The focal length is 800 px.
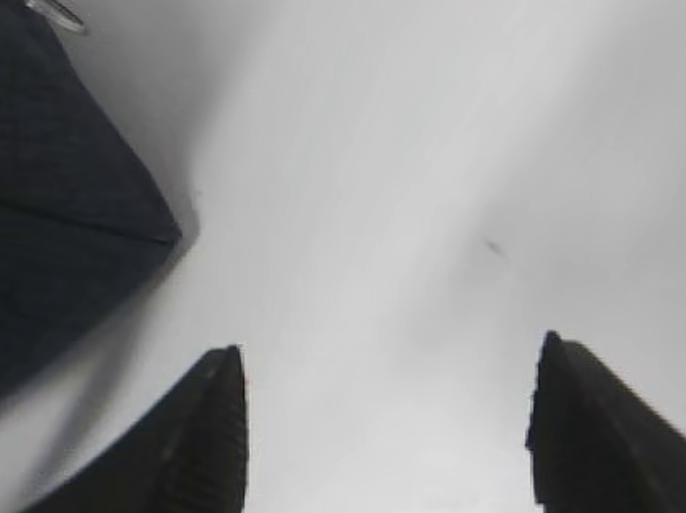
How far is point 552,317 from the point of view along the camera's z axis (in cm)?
22.6

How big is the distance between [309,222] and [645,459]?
6.91 inches

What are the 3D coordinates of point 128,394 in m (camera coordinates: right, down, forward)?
(-0.068, 0.044, 0.266)

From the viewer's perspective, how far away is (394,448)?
236mm

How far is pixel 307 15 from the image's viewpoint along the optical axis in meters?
0.262

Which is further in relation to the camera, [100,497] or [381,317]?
[381,317]

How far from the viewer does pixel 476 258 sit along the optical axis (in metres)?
0.234

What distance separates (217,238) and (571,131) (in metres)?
0.115

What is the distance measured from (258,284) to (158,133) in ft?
0.209

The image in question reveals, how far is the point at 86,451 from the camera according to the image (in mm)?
268

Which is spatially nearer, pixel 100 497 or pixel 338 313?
pixel 100 497

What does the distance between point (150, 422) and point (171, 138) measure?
0.188m

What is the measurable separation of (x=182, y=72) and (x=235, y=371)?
0.183 m

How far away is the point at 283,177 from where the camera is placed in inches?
10.10

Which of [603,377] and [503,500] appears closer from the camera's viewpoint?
[603,377]

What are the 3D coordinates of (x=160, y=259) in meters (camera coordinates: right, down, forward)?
(-0.058, 0.001, 0.260)

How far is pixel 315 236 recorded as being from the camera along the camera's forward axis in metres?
0.251

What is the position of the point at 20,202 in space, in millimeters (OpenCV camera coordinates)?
(-86, -15, 223)

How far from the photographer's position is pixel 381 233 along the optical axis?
24.4cm

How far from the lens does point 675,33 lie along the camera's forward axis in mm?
224

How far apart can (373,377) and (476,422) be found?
33 millimetres
